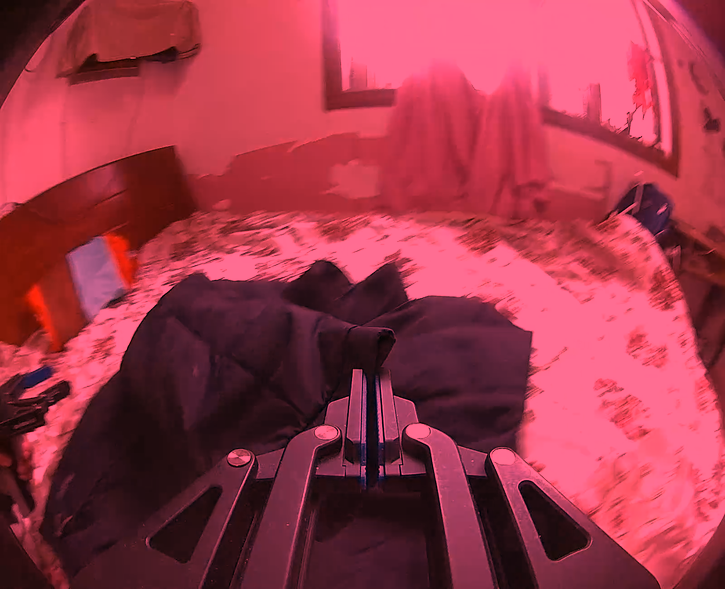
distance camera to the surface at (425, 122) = 86.3cm
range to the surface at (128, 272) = 75.2cm
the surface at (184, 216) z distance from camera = 127.4cm
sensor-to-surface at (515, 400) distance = 23.4cm
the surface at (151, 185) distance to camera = 100.9cm
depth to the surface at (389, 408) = 8.6cm
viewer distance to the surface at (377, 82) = 89.3cm
